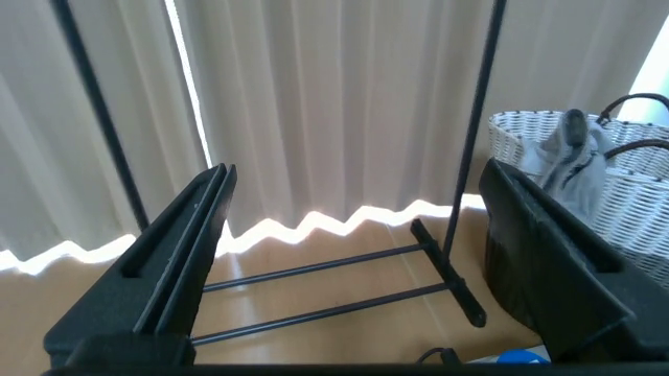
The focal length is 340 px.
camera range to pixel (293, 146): 101.8 centimetres
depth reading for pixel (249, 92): 92.0 centimetres
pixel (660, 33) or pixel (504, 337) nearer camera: Pixel (504, 337)
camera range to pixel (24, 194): 96.2 centimetres
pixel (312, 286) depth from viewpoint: 99.4 centimetres
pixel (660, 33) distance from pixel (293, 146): 115.8 centimetres
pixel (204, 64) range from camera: 84.6 centimetres
